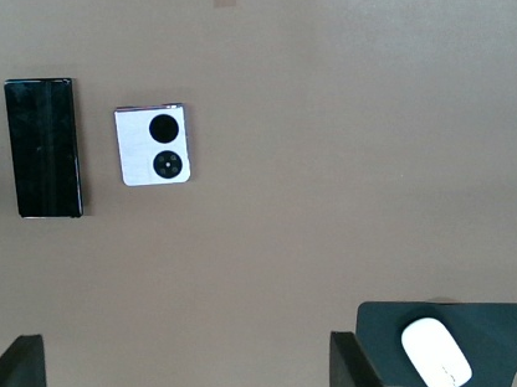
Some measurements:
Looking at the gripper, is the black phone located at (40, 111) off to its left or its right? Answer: Left.
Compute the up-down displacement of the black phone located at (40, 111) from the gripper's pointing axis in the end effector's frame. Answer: Up 84 mm.
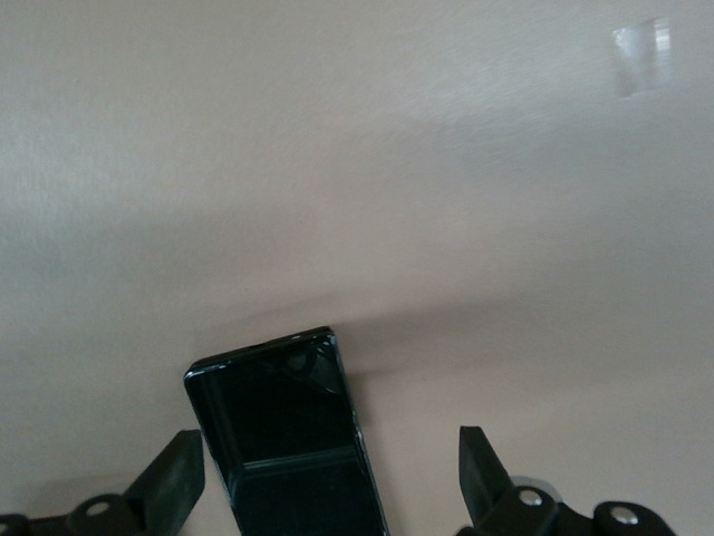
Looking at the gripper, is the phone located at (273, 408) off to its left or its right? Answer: Left.
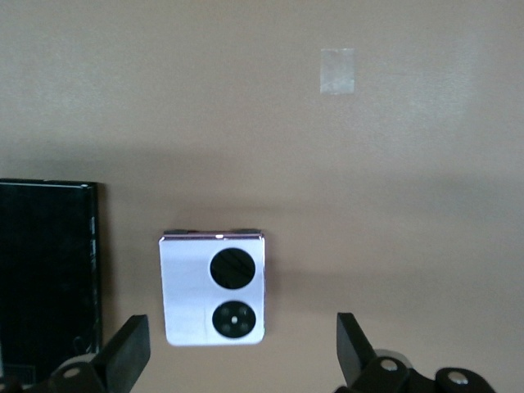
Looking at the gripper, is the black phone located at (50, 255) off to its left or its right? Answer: Left.
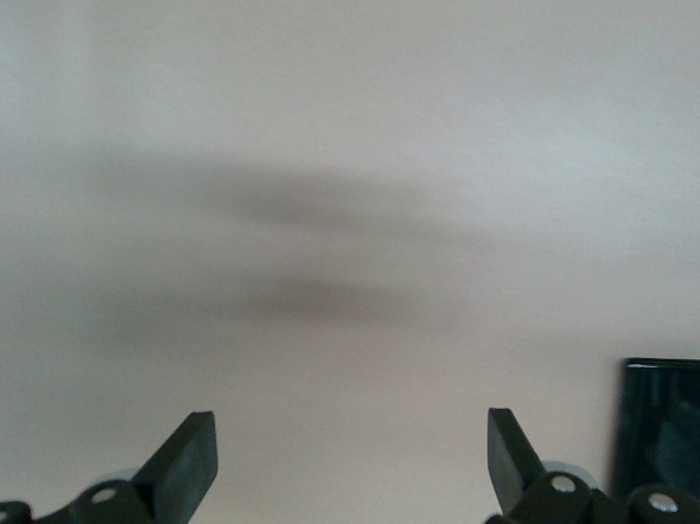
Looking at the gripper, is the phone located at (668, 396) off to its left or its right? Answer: Right.
